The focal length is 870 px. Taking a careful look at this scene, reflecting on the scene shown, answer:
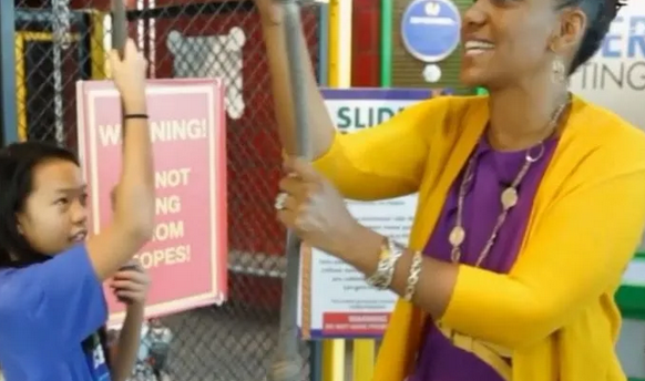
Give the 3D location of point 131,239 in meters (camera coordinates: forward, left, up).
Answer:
(1.44, 0.32, -0.08)

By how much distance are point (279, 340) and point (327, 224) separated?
149 millimetres

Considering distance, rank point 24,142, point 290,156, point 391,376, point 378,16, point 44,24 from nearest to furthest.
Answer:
point 290,156
point 391,376
point 24,142
point 44,24
point 378,16

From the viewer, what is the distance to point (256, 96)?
4.80 m

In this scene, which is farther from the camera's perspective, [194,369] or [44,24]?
[194,369]

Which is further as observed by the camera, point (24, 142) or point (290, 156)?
point (24, 142)

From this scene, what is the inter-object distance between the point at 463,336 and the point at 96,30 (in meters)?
2.00

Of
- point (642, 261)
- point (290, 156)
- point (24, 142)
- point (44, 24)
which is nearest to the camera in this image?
point (290, 156)

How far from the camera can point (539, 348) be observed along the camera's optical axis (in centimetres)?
115

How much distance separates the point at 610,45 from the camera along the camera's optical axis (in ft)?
13.2

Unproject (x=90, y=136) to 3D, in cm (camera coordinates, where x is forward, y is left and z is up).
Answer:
(193, 52, 12)

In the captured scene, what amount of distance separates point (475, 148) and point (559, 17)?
22cm

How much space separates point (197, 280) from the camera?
225cm

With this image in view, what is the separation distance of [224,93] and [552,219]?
4.33 feet

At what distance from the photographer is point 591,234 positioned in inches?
42.1

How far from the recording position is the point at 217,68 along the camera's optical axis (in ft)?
10.4

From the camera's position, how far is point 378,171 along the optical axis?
52.9 inches

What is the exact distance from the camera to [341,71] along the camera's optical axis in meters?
2.52

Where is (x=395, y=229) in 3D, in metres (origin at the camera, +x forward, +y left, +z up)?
(2.37, -0.20, -0.11)

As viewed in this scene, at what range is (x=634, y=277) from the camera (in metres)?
3.88

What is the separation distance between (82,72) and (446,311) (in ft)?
6.83

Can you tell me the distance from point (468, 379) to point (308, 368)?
4.98 ft

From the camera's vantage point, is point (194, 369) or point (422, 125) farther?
point (194, 369)
